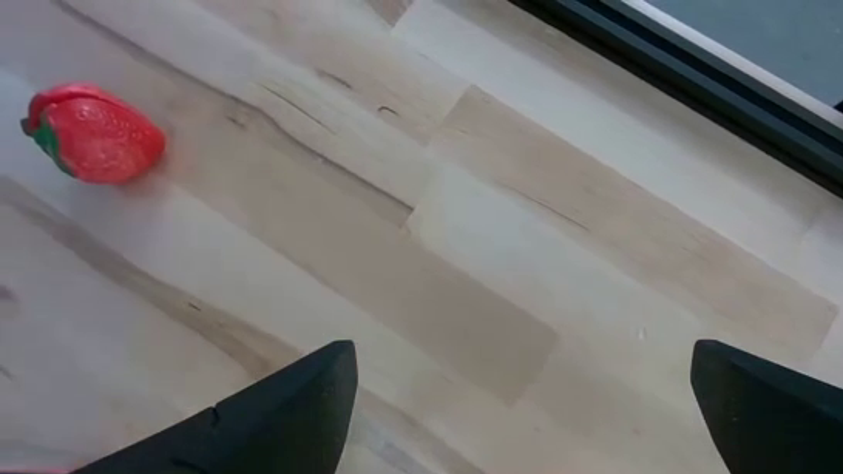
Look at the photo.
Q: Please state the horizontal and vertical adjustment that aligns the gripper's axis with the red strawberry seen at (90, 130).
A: Move 19.4cm to the left and 3.8cm up.
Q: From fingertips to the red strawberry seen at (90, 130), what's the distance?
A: I'd put it at 24.2cm.
